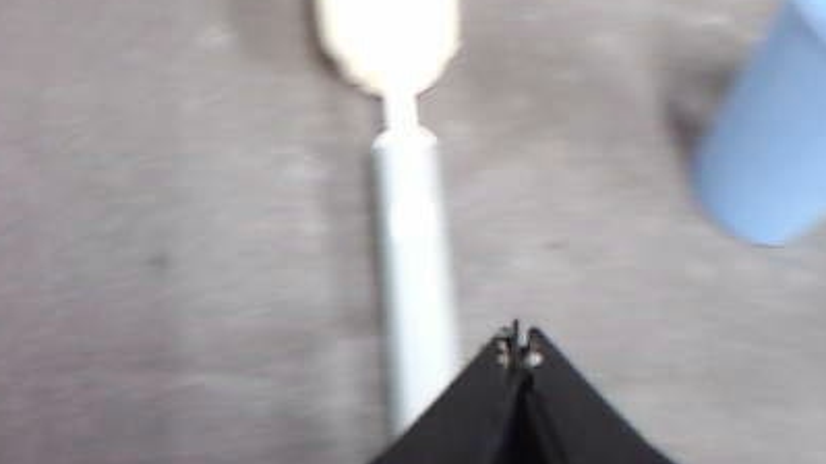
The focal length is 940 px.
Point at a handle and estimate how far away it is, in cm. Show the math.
Pixel: (417, 305)
Edge pixels: (383, 280), (449, 276)
Apparent span = sqrt((449 - 383)**2 + (280 - 276)**2) = 66 px
Real span ~ 2.2 cm
Distance = focal length * real span / apparent span = 940 * 2.2 / 66 = 31.3 cm
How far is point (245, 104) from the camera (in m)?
0.358
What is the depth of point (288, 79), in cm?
37.6
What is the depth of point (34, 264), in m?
0.282
